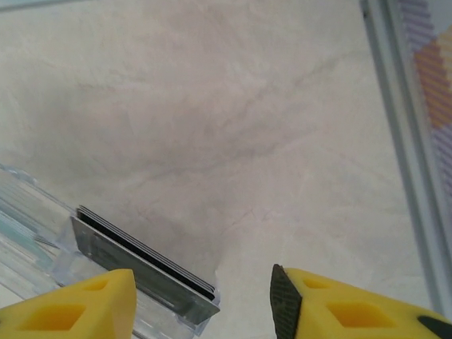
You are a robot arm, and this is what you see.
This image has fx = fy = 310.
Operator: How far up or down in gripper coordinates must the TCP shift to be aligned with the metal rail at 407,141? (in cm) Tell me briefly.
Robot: Move the gripper 3.5 cm down.
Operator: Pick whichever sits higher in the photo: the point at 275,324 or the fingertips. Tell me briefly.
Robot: The fingertips are higher in the photo.
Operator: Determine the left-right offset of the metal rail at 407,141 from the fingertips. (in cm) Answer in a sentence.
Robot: Measured left/right from the fingertips, the metal rail at 407,141 sits 19.1 cm right.
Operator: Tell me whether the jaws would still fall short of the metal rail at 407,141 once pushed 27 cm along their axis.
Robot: no
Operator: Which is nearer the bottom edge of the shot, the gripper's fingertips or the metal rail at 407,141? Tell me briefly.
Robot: The gripper's fingertips are closer to the bottom edge than the metal rail at 407,141.
